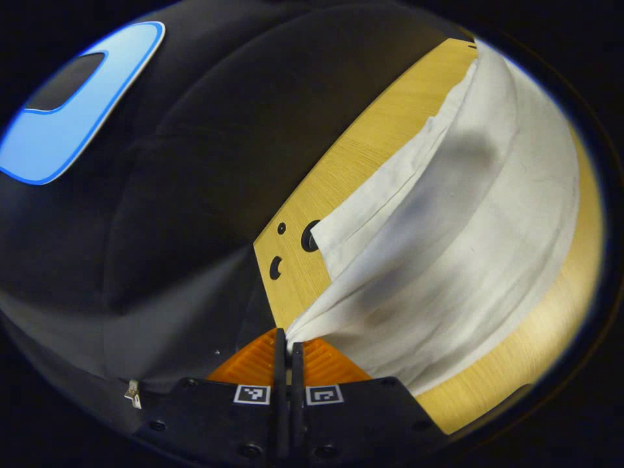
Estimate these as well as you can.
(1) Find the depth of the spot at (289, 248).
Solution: ~356 millimeters
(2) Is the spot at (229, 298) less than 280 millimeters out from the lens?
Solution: no
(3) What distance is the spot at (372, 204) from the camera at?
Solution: ~252 millimeters
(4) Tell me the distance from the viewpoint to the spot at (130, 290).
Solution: ~279 millimeters
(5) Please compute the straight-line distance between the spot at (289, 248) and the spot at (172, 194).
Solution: ~215 millimeters
